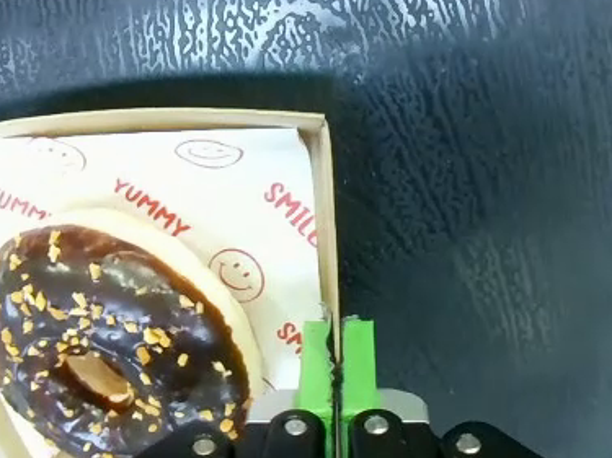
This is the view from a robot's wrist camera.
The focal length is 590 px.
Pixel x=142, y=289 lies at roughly 13.8 centimeters from the camera.
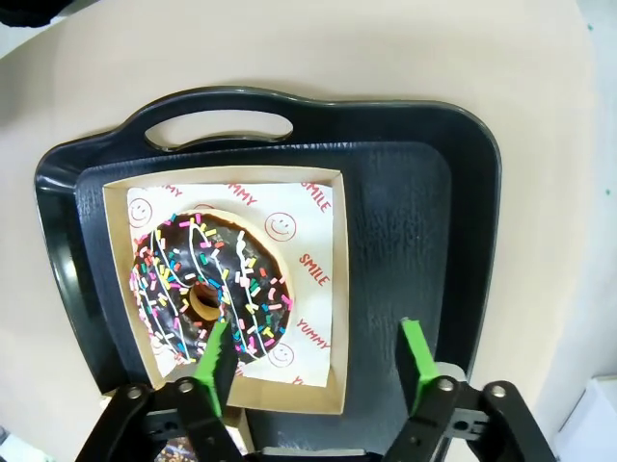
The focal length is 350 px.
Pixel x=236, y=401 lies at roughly 22.7 centimeters from the camera.
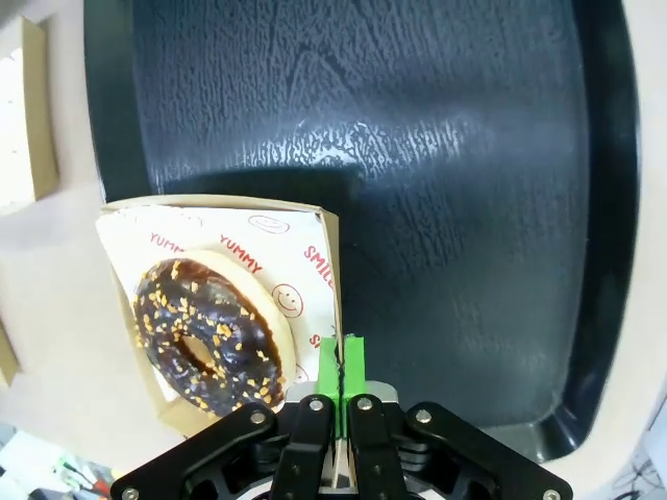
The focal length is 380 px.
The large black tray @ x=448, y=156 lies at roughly 17.6 centimeters from the camera.
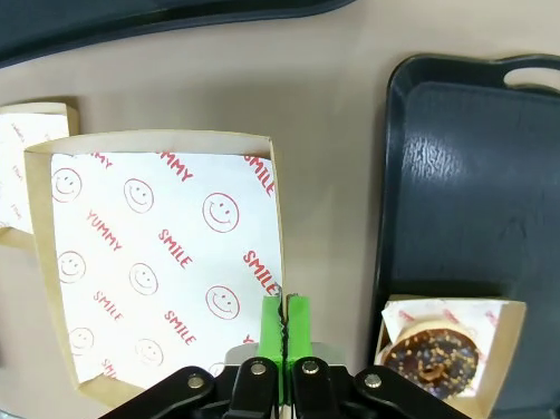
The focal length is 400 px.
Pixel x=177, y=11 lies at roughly 31.1 centimeters from the camera.
